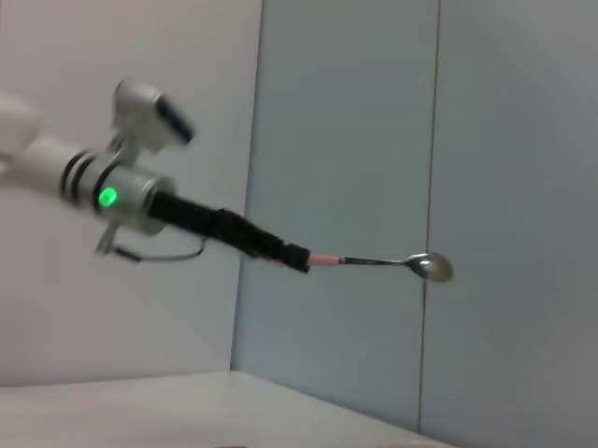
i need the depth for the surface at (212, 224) That's 48.2 centimeters.
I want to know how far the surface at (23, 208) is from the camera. Around 76.7 centimeters.
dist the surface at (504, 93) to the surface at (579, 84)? They're about 8.6 centimeters apart.
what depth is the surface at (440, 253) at Its depth is about 68.8 centimeters.
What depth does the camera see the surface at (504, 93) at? That's 65.1 centimeters.
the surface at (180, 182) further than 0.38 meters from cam Yes
